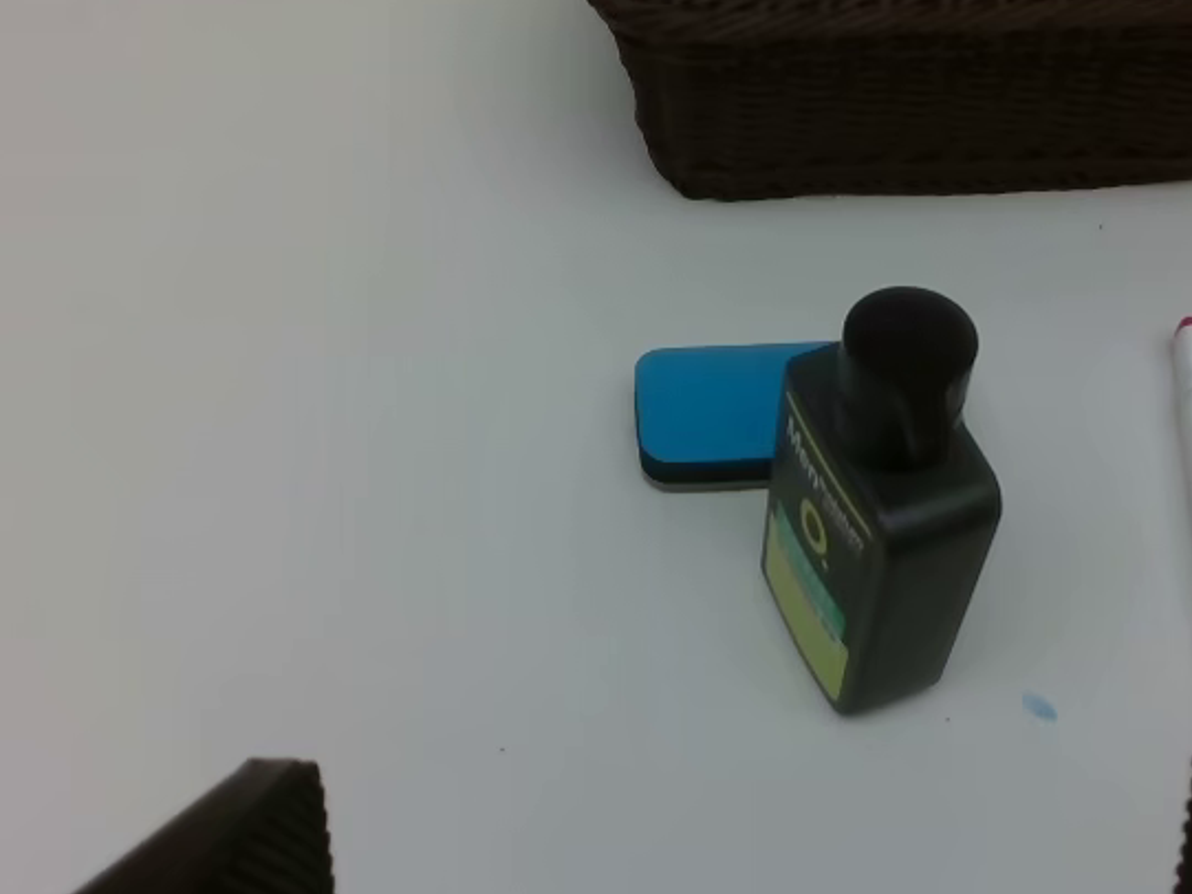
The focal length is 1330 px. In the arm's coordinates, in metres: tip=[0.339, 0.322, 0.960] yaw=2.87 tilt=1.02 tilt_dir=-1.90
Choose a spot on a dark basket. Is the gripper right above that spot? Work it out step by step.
Dark basket: at (970, 86)
Spot straight below the gripper: below the image
Gap right in the image ≈ 0.107 m
Gap up in the image ≈ 0.339 m
Image right, in the arm's axes = (cos(yaw), sin(yaw)) = (cos(2.87), sin(2.87)) = (-0.963, 0.268)
Image up, in the arm's axes = (-sin(yaw), cos(yaw)) = (-0.268, -0.963)
Move = gap right · image right + gap up · image up = 0.107 · (-0.963, 0.268) + 0.339 · (-0.268, -0.963) = (-0.194, -0.298) m
New position = tip + move = (0.339, 0.322) + (-0.194, -0.298) = (0.145, 0.024) m
Distance to move = √((-0.194)² + (-0.298)²) = 0.356 m
Lined up (within 0.02 m)? 0.356 ≥ 0.02, so no
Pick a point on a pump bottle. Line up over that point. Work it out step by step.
Pump bottle: at (884, 529)
Spot straight below the gripper: below the image
Gap right in the image ≈ 0.052 m
Gap up in the image ≈ 0.127 m
Image right, in the arm's axes = (cos(yaw), sin(yaw)) = (cos(2.87), sin(2.87)) = (-0.963, 0.268)
Image up, in the arm's axes = (-sin(yaw), cos(yaw)) = (-0.268, -0.963)
Move = gap right · image right + gap up · image up = 0.052 · (-0.963, 0.268) + 0.127 · (-0.268, -0.963) = (-0.084, -0.108) m
New position = tip + move = (0.339, 0.322) + (-0.084, -0.108) = (0.255, 0.214) m
Distance to move = √((-0.084)² + (-0.108)²) = 0.137 m
Lined up before moving (within 0.02 m)? 0.137 ≥ 0.02, so no
